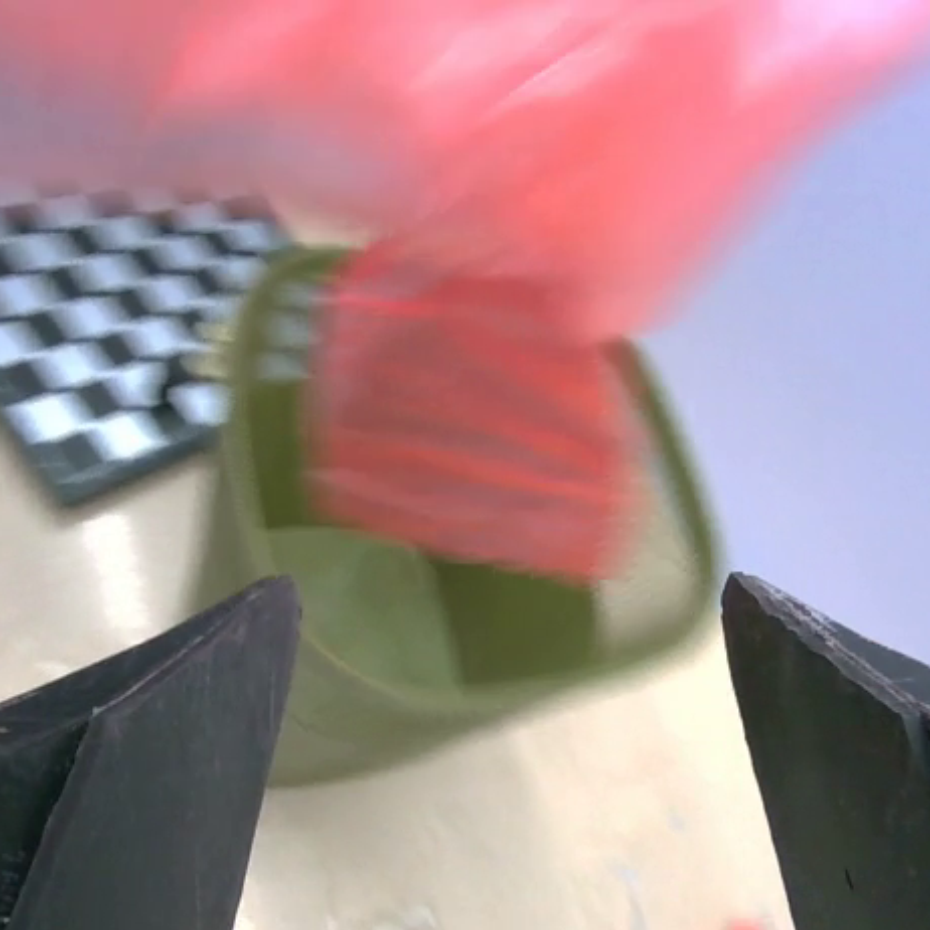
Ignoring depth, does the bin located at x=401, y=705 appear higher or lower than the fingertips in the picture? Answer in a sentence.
In the picture, the bin located at x=401, y=705 appears lower than the fingertips.
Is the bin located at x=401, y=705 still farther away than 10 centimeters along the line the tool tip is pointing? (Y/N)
N.
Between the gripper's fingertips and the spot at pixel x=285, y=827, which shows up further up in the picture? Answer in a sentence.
The gripper's fingertips are further up in the picture.
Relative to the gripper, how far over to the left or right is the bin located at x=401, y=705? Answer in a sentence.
To be in line with the bin located at x=401, y=705, the fingertips should slide 0.045 meters to the left.
